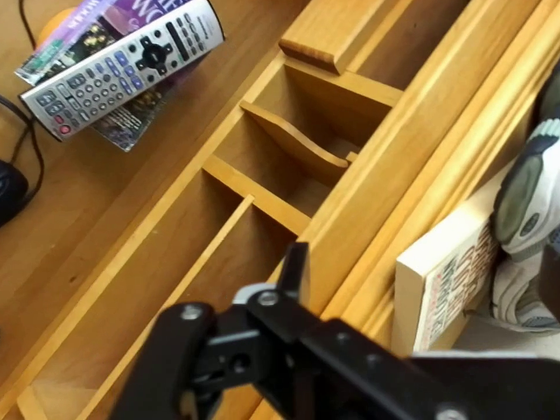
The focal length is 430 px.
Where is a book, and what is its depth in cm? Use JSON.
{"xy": [446, 263], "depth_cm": 25.8}
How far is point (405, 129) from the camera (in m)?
0.29
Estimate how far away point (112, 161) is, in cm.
53.2
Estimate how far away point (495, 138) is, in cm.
29.1
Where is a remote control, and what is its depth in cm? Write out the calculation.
Pixel: (75, 98)
Edge pixels: (38, 119), (217, 19)
Size in the image = √((217 − 38)² + (119 − 19)²) = 205 px
Physical size ≈ 19.3 cm
Distance from the camera = focal length × physical size / size in the image = 430 × 19.3 / 205 = 40.5 cm
